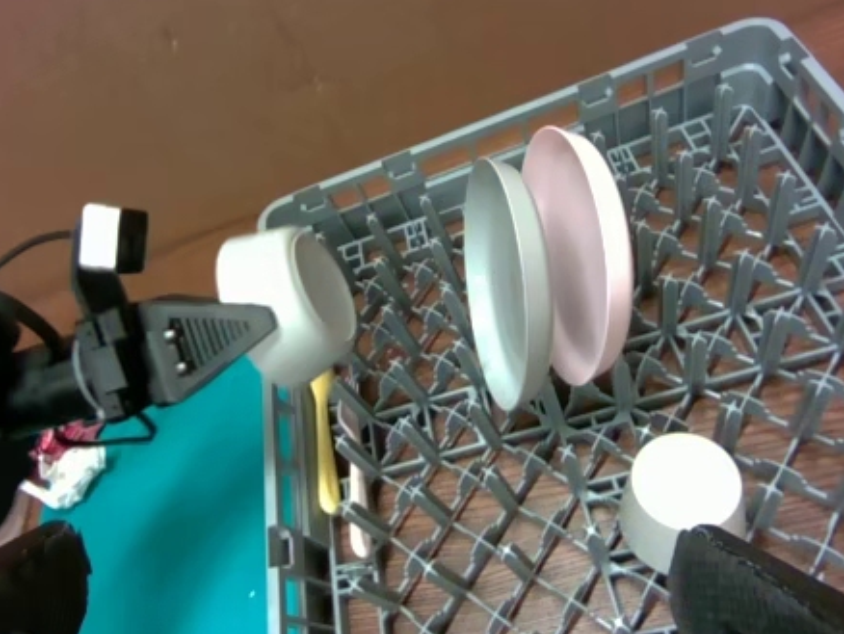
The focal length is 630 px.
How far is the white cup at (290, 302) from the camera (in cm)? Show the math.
Real size ~ 10.2 cm
Opposite edges: (256, 234), (324, 370)
Apparent size = sqrt((324 - 256)**2 + (370 - 234)**2) = 152 px
Depth = focal length * real size / apparent size = 630 * 10.2 / 152 = 42.3 cm
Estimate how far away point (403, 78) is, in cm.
64.4
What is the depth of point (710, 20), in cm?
61.9
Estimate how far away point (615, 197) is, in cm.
36.9
